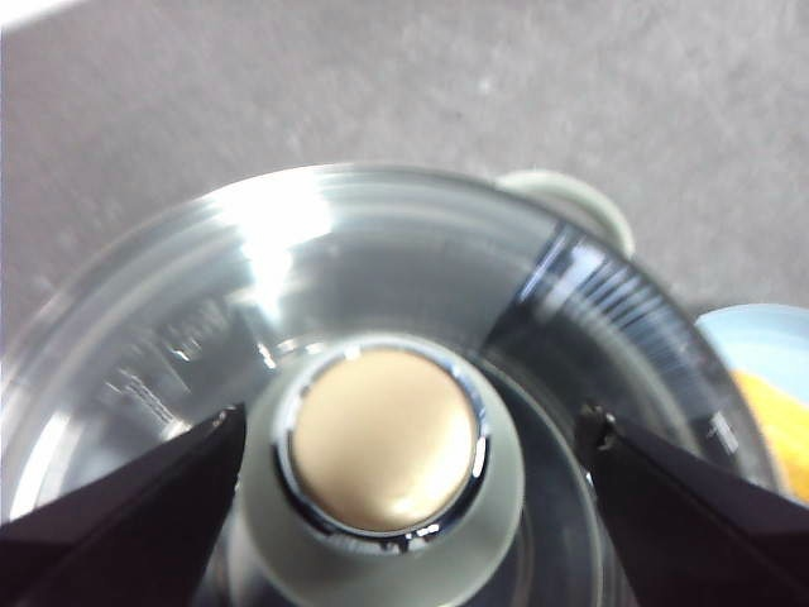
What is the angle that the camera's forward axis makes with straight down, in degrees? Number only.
29
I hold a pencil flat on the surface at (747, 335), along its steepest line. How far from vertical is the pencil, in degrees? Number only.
62
